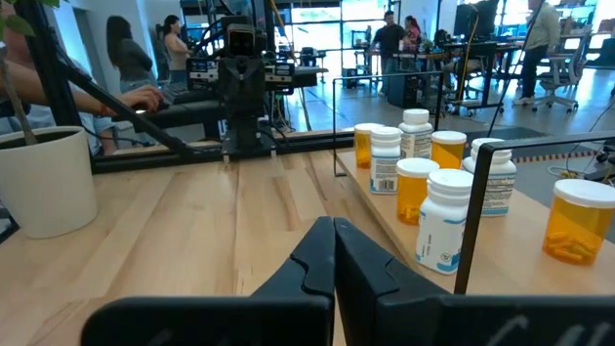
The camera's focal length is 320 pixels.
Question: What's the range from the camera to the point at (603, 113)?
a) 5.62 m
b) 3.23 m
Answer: b

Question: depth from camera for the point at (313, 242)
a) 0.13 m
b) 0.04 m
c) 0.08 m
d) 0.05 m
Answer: c

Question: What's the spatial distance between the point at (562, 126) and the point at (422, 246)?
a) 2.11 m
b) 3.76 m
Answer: b

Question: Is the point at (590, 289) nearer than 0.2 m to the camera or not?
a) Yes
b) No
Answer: b

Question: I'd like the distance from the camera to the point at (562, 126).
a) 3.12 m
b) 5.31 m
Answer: a

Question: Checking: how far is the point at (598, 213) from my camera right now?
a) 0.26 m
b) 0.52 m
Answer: a

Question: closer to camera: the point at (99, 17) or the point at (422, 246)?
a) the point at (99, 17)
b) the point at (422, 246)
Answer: b

